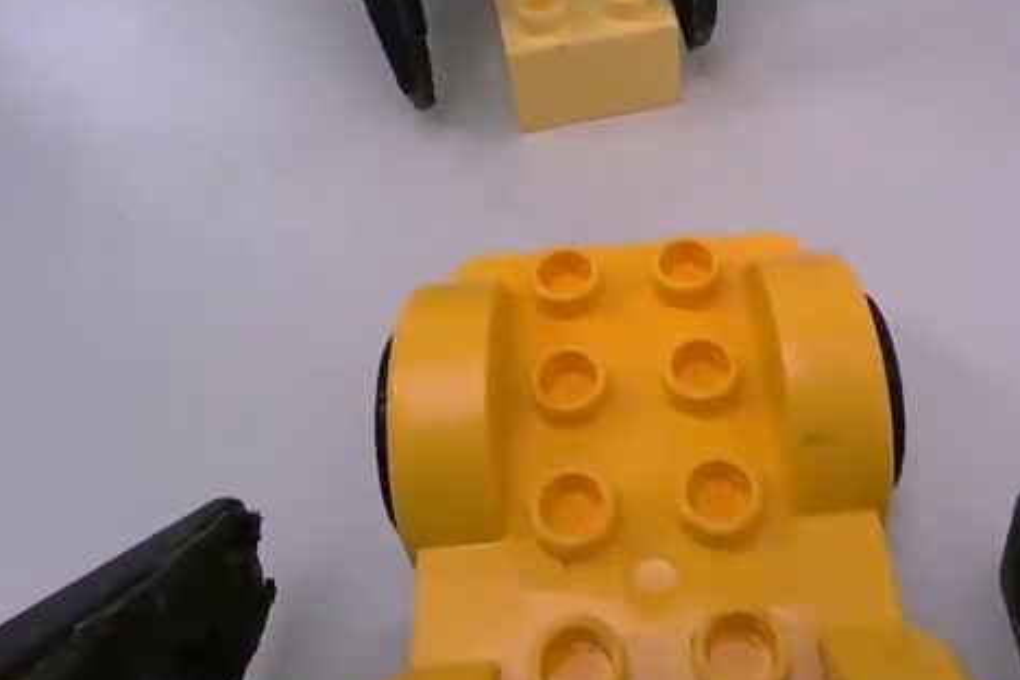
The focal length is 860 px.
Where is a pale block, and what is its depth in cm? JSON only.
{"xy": [587, 33], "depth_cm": 15.5}
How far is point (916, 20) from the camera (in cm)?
18.4
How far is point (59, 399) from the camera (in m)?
0.133
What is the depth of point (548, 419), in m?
0.101
